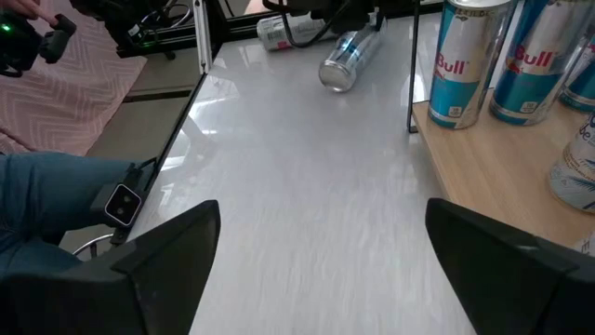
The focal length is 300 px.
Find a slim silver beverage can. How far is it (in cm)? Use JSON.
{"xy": [346, 61], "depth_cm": 45.2}
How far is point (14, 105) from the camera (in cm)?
158.6
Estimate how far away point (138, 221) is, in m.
0.409
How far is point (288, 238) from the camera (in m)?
0.344
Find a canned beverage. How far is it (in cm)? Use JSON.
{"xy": [476, 19], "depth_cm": 23.1}
